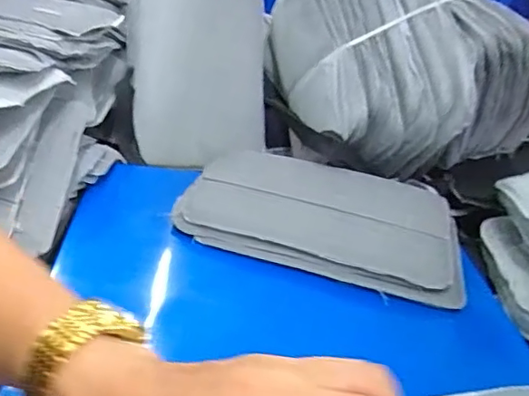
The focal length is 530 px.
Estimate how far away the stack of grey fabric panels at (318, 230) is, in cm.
74.4
